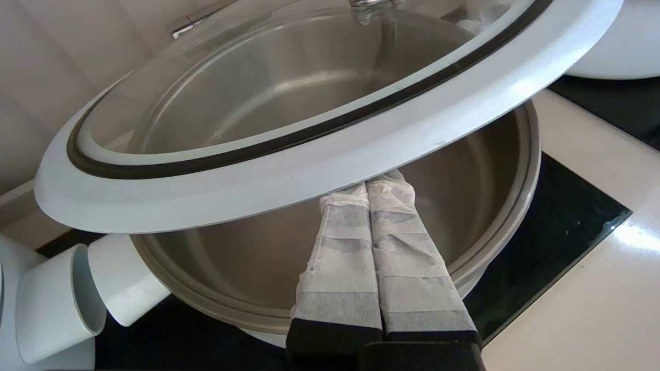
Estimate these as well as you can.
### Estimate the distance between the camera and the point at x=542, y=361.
26.8 centimetres

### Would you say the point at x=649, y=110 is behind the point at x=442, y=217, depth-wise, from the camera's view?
yes

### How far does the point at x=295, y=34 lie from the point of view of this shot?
37.7 centimetres

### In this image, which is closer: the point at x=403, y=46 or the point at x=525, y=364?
the point at x=525, y=364

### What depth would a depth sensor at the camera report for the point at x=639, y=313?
27.6 centimetres

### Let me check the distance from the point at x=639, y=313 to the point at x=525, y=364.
10.2 centimetres

